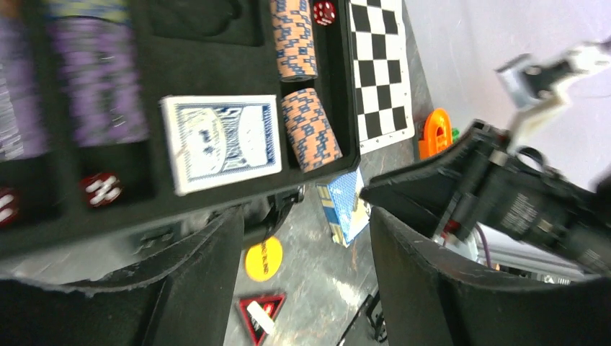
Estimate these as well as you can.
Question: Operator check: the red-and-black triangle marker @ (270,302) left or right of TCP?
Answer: left

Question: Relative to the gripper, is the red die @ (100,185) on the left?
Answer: yes

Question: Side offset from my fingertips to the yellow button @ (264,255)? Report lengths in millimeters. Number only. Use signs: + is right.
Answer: -47

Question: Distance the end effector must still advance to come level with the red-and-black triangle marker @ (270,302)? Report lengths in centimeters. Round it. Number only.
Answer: 3

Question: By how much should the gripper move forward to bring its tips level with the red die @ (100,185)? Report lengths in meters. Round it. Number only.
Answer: 0.04

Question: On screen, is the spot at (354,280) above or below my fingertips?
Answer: below

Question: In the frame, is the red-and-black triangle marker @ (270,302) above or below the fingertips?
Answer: below

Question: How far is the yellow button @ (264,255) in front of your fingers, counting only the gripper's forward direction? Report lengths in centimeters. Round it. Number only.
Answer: 6

